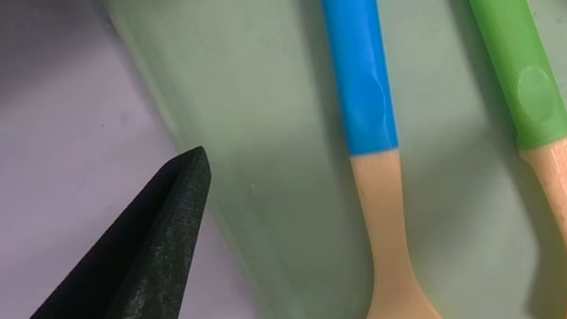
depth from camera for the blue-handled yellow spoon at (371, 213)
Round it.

15 centimetres

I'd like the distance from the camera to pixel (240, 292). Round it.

17 centimetres

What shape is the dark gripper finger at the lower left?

It is a long wedge that tapers to a blunt tip.

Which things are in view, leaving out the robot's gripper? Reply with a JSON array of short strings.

["wooden utensil with a blue handle", "wooden utensil with a green handle", "pale green tray"]

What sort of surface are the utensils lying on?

A pale green, tray-like surface

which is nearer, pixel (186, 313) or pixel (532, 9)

Pixel (532, 9)

